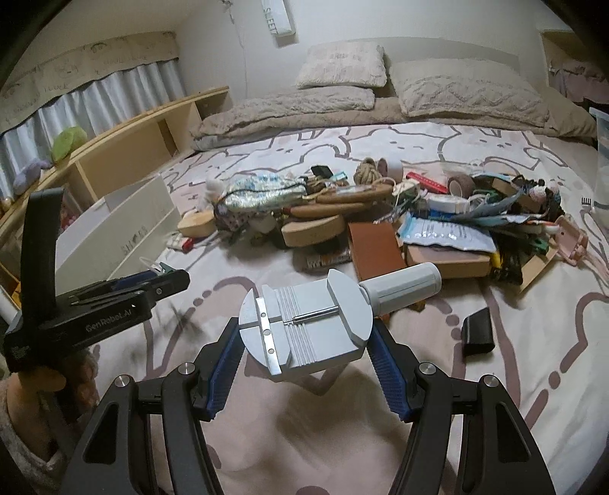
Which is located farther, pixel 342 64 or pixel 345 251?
pixel 342 64

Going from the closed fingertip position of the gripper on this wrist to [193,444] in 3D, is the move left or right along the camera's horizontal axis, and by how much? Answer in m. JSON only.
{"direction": "left", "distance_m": 0.031}

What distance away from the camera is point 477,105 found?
20.67 inches

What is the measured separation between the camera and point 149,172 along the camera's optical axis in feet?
3.163

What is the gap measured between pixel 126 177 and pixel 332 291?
1.222 m

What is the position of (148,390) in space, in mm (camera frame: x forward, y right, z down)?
(63, -58, 47)

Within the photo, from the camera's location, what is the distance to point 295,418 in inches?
5.26

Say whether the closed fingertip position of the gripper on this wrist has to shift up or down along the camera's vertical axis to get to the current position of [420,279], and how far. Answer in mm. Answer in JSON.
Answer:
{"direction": "up", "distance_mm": 27}

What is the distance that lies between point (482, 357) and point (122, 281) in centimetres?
31.4

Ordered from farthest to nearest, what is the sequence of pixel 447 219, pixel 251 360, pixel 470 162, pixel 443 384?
pixel 470 162 → pixel 447 219 → pixel 251 360 → pixel 443 384

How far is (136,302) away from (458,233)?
0.259 metres

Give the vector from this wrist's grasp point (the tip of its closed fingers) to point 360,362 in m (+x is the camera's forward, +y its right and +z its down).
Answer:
(0.027, 0.038, 0.036)

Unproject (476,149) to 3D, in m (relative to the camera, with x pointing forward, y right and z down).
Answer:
(0.402, 0.401, -0.266)

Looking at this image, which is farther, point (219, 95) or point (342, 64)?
point (219, 95)

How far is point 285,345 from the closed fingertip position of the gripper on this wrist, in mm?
33

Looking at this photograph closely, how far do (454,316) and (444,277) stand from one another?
3.4 cm

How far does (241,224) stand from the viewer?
330 millimetres

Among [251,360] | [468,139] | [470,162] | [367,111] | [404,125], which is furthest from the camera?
[367,111]

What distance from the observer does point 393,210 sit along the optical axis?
0.244m

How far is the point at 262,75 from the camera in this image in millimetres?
1016

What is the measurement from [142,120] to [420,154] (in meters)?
1.007

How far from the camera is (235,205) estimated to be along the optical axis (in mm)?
252

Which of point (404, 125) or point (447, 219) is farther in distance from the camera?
point (404, 125)

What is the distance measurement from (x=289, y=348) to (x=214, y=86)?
1.627 metres

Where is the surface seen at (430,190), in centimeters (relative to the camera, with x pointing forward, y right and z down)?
(31.4, 19.0, -11.0)

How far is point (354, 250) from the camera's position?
8.15 inches

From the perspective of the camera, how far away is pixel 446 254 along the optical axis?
17.6 centimetres
